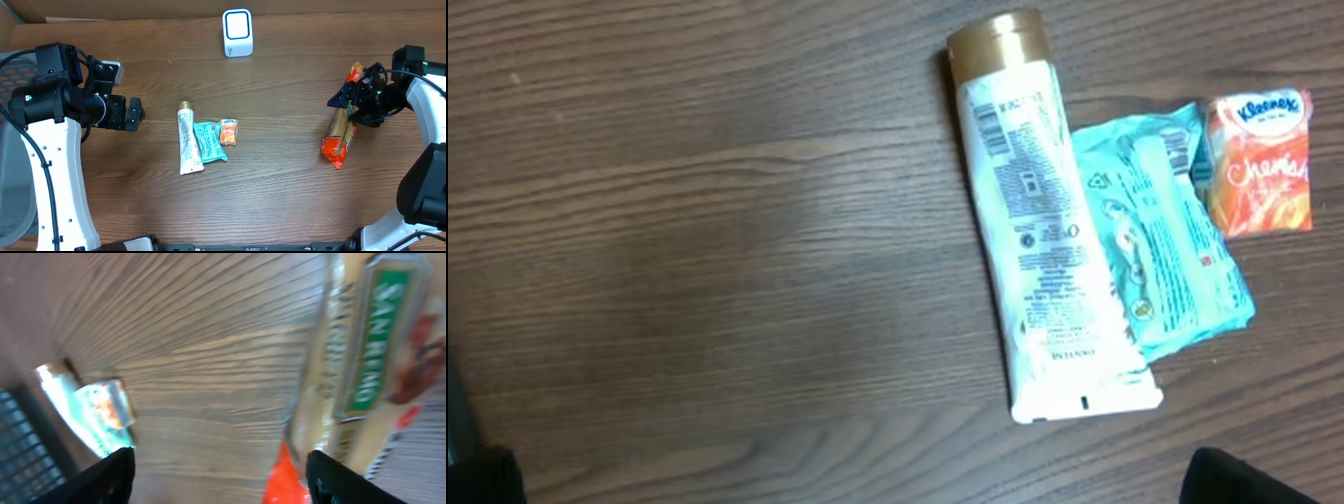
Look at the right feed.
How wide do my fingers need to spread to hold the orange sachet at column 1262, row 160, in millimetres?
45mm
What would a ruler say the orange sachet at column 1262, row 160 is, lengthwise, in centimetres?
7.0cm
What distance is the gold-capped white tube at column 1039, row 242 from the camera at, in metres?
0.310m
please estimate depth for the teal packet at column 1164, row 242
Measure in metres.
0.318m
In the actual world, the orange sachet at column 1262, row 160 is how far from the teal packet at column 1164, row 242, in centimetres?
6.2cm
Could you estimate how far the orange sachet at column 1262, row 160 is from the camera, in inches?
12.2in
